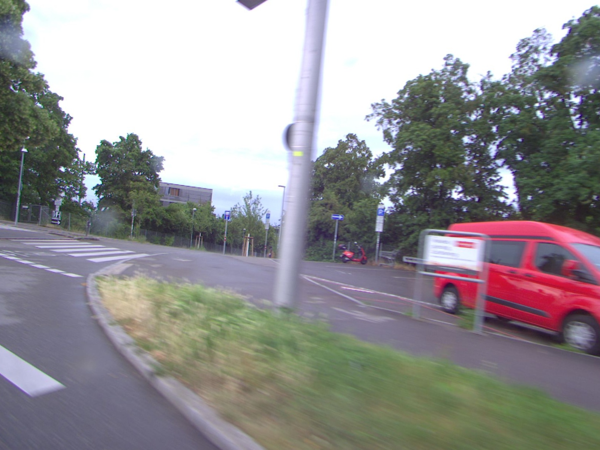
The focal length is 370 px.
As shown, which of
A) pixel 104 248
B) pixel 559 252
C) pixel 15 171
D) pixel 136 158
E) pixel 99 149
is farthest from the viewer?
pixel 136 158

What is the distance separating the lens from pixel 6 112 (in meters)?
13.3

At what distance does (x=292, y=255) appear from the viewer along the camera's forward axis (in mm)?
5088

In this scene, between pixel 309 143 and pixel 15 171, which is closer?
pixel 309 143

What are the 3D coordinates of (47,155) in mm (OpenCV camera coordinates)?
(-21932, -5777, 32462)

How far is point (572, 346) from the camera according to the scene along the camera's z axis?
5895 millimetres

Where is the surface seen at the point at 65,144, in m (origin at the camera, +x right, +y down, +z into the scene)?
(-21.48, -7.07, 34.25)

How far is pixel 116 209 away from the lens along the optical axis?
42906mm

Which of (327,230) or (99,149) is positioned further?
(99,149)

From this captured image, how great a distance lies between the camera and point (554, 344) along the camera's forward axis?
6677 mm

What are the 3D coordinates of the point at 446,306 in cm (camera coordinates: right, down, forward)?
(372, 198, 933)

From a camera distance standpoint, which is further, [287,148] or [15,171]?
[15,171]

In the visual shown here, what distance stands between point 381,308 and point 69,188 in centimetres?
4513

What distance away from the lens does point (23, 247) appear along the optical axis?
1268cm

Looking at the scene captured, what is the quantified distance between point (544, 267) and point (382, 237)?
15.9 meters

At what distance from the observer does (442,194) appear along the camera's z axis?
72.4ft

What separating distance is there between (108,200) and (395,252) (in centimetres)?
3643

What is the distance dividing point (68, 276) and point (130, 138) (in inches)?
1698

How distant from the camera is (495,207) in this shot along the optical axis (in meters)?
21.7

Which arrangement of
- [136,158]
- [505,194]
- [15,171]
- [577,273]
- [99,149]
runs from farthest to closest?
[136,158] > [99,149] > [15,171] > [505,194] > [577,273]

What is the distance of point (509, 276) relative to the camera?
303 inches

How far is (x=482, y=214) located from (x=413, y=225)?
4230 mm

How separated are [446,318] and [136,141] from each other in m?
47.6
